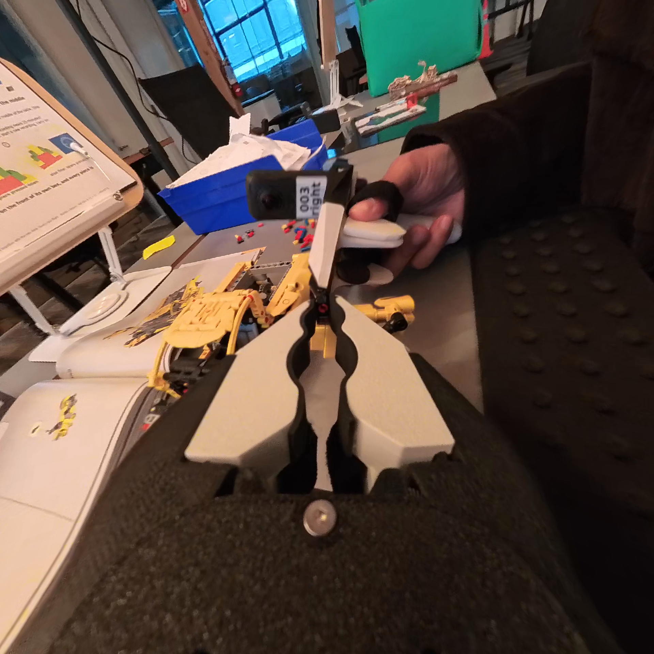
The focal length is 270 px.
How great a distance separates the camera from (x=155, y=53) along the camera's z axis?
4155 millimetres

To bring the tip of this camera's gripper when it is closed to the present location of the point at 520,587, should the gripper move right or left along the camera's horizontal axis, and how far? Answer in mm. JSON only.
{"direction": "right", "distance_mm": 30}

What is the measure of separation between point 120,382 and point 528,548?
0.326m

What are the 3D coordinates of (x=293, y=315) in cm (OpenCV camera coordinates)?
(-1.4, -0.5, 11.6)

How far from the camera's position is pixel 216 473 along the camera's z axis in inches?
2.37

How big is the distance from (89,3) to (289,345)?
5.847m

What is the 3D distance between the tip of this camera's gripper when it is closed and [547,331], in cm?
13.8

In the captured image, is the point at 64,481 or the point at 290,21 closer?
the point at 64,481

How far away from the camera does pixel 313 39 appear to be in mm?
4937

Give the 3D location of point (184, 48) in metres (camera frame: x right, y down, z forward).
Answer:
(-2.395, -4.690, 4.621)

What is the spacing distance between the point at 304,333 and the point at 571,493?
132 millimetres

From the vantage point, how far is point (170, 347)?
10.87 inches

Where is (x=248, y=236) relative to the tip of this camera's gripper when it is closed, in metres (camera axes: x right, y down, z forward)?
(-0.145, -0.151, 0.351)

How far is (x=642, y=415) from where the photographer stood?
0.126 meters

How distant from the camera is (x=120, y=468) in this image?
6.1 cm

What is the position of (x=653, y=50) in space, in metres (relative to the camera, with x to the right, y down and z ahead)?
(0.182, -0.154, 0.153)

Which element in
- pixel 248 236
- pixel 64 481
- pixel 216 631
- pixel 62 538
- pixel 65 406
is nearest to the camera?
pixel 216 631

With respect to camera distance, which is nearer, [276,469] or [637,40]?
[276,469]

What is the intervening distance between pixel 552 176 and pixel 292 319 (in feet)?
0.894

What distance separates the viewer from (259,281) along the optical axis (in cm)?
32.0

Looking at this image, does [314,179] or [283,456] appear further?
[314,179]

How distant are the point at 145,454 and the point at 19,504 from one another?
0.296 m

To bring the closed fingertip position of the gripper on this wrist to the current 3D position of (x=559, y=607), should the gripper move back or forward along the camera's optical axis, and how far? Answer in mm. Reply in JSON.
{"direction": "back", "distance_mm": 112}

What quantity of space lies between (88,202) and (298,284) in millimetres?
367

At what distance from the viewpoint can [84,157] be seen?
1.332 feet

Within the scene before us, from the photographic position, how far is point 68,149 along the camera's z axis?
1.295 ft

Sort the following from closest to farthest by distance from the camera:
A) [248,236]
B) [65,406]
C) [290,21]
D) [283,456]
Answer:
[283,456], [65,406], [248,236], [290,21]
